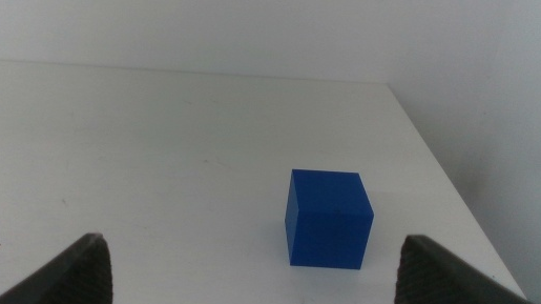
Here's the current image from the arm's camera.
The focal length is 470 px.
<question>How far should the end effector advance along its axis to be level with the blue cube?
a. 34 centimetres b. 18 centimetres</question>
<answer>b.</answer>
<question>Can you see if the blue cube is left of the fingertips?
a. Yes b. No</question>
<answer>b.</answer>
